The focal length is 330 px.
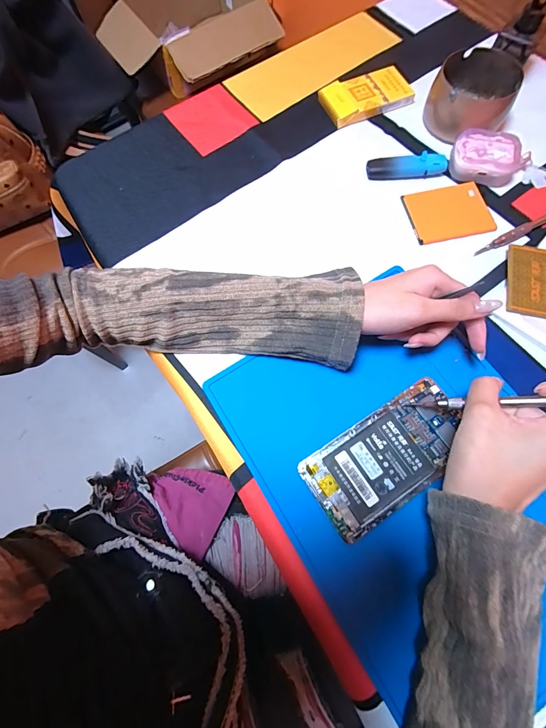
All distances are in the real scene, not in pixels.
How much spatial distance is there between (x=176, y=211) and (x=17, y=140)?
557 millimetres

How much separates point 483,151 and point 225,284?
31.0cm

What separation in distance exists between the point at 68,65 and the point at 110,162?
61.2cm

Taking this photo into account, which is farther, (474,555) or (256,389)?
(256,389)

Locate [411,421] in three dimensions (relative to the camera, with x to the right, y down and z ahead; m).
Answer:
(0.116, 0.049, 0.282)

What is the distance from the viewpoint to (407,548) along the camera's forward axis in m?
0.26

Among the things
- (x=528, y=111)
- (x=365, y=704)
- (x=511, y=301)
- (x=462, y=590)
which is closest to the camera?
(x=462, y=590)

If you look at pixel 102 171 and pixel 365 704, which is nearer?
pixel 365 704

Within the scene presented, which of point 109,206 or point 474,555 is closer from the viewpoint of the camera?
point 474,555

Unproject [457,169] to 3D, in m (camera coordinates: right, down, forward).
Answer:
(0.200, -0.212, 0.358)

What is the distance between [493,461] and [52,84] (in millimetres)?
1084

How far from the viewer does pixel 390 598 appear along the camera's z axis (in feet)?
0.81

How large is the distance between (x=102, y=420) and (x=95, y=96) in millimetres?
900

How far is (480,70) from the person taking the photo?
382 millimetres

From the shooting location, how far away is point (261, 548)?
1.403 ft

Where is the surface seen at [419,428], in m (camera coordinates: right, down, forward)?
(0.123, 0.054, 0.280)

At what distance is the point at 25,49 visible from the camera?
670mm

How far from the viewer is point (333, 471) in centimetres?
27.5

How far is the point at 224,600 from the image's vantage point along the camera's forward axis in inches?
13.96

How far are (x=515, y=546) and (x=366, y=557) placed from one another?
0.321ft

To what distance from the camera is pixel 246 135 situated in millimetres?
395

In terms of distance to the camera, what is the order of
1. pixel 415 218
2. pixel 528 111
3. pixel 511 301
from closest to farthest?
pixel 511 301, pixel 415 218, pixel 528 111

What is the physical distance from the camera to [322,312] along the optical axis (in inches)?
10.56
